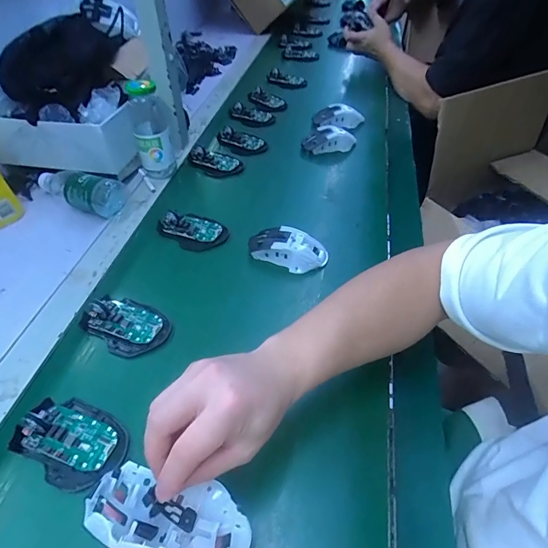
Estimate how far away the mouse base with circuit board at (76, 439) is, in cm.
39.6
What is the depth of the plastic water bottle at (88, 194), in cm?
67.2
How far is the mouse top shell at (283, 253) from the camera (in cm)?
57.9
